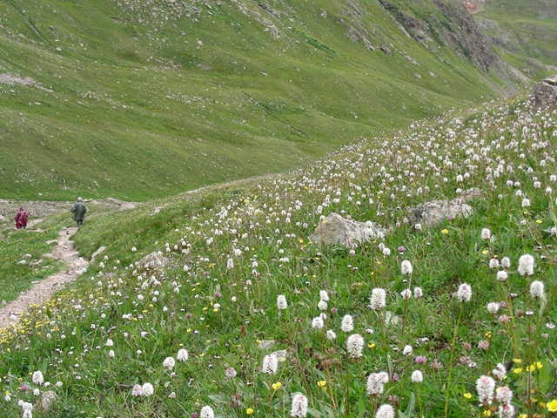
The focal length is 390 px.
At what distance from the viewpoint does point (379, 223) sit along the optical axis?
7.83m

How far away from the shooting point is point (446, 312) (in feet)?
15.3

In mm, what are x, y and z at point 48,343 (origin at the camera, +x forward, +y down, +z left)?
(7312, 2553, 4371)

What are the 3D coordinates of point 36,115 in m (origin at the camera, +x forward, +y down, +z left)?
(48.41, -11.76, 30.36)

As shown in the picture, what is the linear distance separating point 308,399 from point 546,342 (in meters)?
2.30

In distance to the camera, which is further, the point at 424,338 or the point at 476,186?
the point at 476,186

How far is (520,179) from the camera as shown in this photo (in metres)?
7.16

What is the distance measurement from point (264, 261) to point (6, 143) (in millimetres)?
44934

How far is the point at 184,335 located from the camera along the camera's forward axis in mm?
5938

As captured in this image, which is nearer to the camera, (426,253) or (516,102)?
(426,253)

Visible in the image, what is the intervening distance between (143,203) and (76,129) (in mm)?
20415

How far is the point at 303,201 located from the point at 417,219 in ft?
13.8

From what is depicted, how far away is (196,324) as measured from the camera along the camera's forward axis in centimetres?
624

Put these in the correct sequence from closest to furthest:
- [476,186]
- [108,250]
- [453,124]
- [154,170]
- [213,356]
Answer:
[213,356], [476,186], [453,124], [108,250], [154,170]

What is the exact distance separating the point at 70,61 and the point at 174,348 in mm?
76598

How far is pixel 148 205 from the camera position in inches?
1204

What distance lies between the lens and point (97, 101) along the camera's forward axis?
2312 inches

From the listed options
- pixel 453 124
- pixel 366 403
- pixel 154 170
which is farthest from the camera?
pixel 154 170

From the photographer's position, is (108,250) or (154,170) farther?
(154,170)

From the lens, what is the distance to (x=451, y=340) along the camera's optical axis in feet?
14.0

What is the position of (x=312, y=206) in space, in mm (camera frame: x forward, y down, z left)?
(10156, -57, -884)

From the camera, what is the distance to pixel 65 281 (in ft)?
54.4

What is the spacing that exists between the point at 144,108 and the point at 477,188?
63986mm
